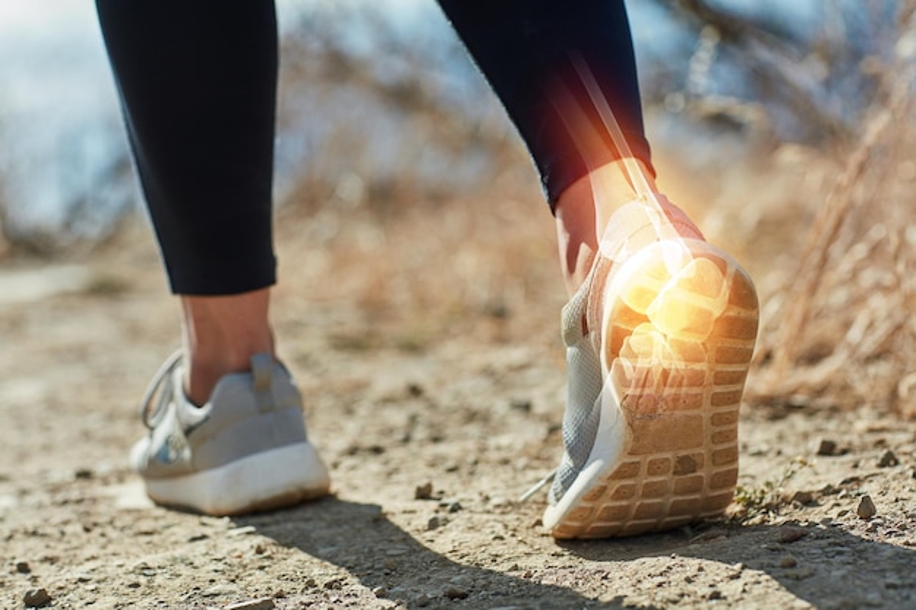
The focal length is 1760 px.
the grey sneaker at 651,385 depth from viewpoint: 39.4 inches
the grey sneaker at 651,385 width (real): 3.9 inches
